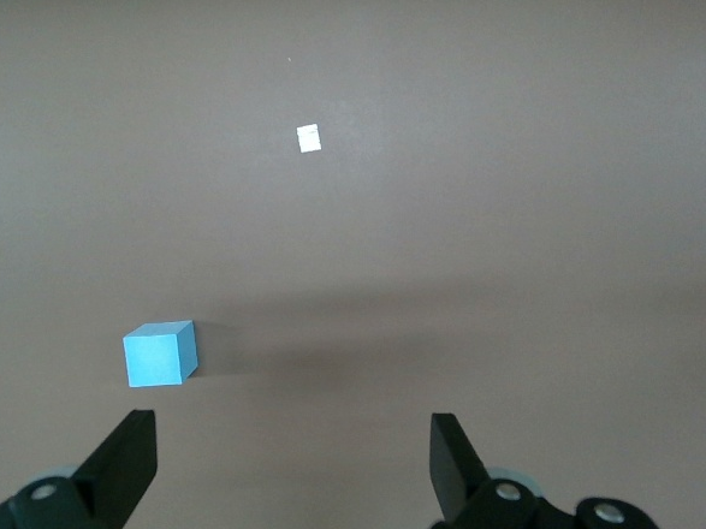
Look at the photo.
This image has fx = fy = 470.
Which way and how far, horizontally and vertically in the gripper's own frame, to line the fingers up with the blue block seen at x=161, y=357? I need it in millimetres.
Go 173 millimetres left and 94 millimetres down.
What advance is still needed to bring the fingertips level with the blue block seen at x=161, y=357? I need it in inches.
About 13.8 inches.
